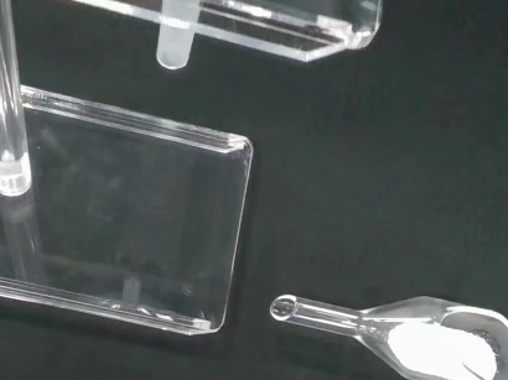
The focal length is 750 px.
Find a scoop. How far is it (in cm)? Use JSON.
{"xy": [440, 342], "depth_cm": 31.9}
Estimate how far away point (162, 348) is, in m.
0.308
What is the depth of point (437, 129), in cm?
37.2
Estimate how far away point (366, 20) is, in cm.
15.8
